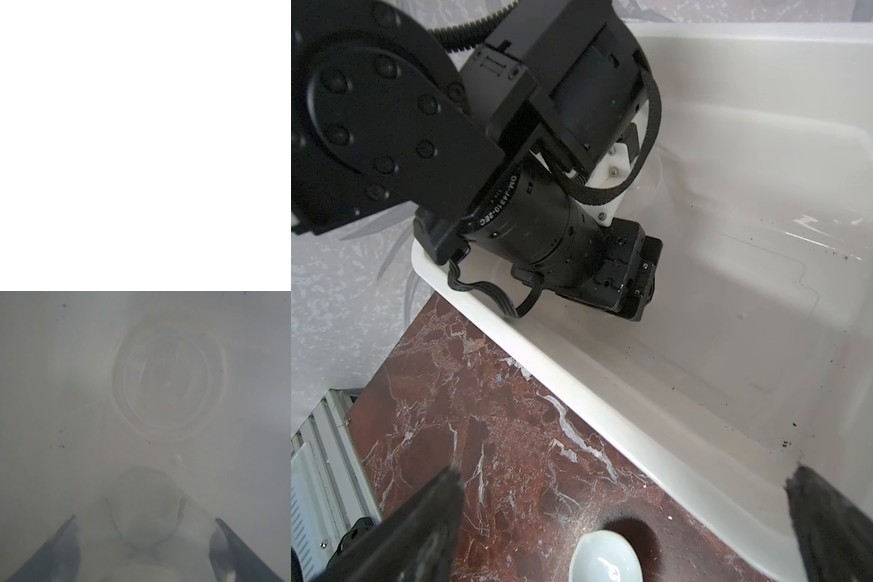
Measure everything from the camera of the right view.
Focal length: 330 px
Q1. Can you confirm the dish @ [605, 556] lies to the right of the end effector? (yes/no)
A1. No

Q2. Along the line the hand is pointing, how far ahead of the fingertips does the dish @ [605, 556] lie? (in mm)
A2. 90

